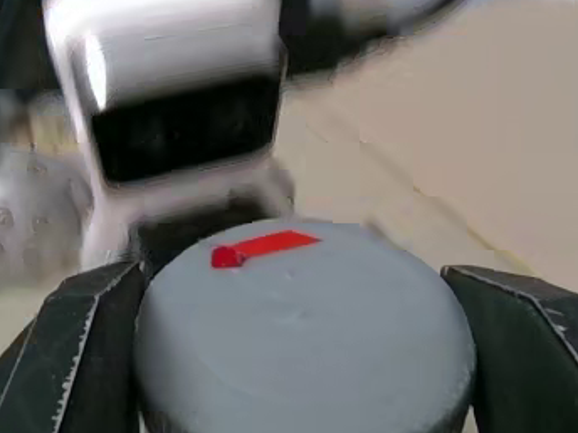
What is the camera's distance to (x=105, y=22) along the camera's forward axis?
0.13 metres

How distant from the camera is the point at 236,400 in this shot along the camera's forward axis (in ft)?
0.26

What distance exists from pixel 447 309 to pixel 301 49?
89 millimetres

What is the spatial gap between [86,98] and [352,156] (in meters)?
0.43

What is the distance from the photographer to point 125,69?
0.13 m

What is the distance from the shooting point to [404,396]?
8.0cm

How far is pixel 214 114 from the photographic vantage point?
147 mm

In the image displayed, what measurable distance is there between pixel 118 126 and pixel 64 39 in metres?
0.02

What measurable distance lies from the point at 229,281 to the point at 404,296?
2.5 cm

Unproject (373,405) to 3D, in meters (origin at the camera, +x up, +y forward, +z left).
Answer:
(-0.022, 0.079, -0.010)

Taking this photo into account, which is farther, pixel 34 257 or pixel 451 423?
pixel 34 257

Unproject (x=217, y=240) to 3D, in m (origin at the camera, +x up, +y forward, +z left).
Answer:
(-0.004, 0.115, 0.012)

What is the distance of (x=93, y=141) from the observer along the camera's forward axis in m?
0.14

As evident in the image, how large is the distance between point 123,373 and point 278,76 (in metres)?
0.08

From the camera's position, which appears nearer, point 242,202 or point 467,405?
point 467,405

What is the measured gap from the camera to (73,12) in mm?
130

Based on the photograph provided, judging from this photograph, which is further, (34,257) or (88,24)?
(34,257)

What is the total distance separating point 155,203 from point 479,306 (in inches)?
3.77

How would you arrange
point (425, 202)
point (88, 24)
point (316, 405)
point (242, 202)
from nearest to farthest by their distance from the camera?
point (316, 405)
point (88, 24)
point (242, 202)
point (425, 202)

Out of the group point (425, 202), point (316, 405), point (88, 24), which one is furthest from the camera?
point (425, 202)

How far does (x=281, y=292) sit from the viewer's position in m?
0.10

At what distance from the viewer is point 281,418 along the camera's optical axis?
0.255 ft

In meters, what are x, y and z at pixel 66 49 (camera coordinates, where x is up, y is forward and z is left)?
(0.034, 0.131, 0.045)
